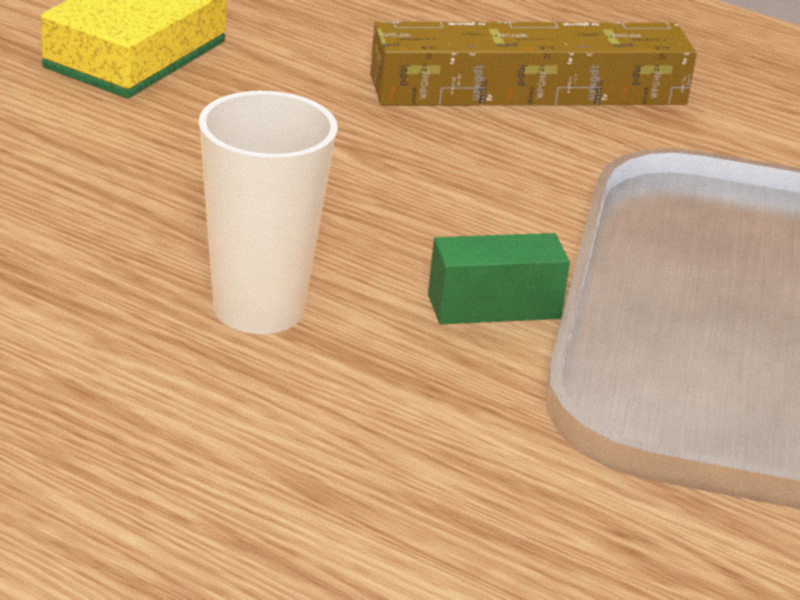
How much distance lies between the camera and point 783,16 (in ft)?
9.303

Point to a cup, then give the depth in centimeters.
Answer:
(264, 204), 91.9 centimeters

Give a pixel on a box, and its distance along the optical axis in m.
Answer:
(531,63), 1.184 m

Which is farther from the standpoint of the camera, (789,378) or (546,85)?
(546,85)

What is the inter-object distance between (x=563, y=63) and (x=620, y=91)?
0.144 feet

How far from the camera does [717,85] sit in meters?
1.247

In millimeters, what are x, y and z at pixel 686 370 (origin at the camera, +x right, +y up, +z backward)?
(144, -35, -968)

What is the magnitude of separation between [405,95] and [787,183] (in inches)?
9.31

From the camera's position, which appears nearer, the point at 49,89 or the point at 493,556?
the point at 493,556

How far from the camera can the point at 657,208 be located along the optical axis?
3.615 feet

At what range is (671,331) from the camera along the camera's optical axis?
0.997m

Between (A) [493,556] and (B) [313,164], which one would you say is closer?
(A) [493,556]

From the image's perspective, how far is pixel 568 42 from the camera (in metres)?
1.195

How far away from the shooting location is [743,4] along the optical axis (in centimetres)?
285.9

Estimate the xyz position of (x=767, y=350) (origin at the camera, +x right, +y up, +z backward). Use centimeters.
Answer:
(18.8, -2.6, -99.0)

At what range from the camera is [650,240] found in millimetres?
1071

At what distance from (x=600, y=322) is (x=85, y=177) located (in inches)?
11.96

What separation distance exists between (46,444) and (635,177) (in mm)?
413

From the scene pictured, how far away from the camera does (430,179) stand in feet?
3.655
